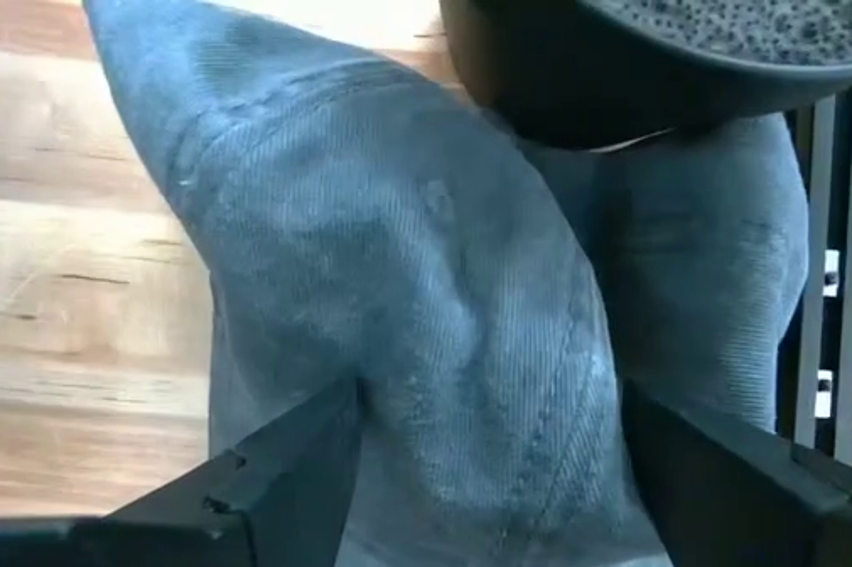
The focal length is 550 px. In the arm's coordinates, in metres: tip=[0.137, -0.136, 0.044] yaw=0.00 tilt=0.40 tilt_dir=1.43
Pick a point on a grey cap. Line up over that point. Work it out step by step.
Grey cap: pixel (370, 211)
Where the gripper would land: (502, 397)
Gap right in the picture ≈ -0.025 m
Gap up in the picture ≈ 0.034 m
Picture right, in the arm's axes = (cos(yaw), sin(yaw)) = (cos(0.00), sin(0.00)) = (1.000, 0.000)
Picture up, in the arm's axes = (-sin(yaw), cos(yaw)) = (0.000, 1.000)
Move = gap right × picture right + gap up × picture up = -0.025 × (1.000, 0.000) + 0.034 × (0.000, 1.000) = (-0.025, 0.034) m
New position = tip + move = (0.137, -0.136) + (-0.025, 0.034) = (0.112, -0.102) m
Length of the move = √((-0.025)² + 0.034²) = 0.042 m
Lined up already (within 0.02 m)? 0.042 ≥ 0.02, so no
